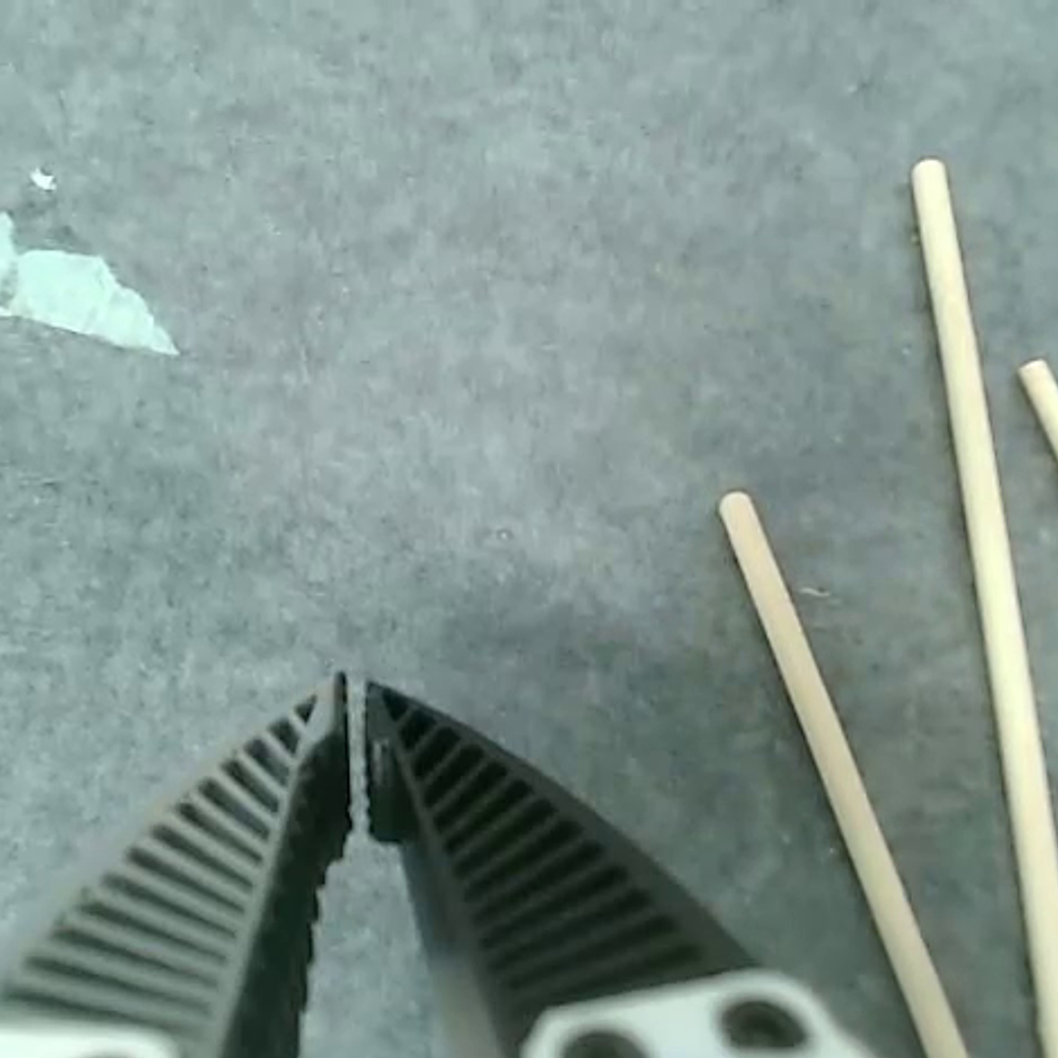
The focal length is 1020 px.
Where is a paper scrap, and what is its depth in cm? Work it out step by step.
Pixel: (50, 287)
Opposite edges: (44, 323), (77, 254)
Size in the image = sqrt((77 - 44)^2 + (323 - 254)^2) = 76 px
Actual size ≈ 1.2 cm
Depth = focal length * actual size / size in the image = 1020 * 1.2 / 76 = 16.1 cm
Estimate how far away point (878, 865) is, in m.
0.151
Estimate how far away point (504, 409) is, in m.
0.164
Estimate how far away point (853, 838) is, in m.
0.153
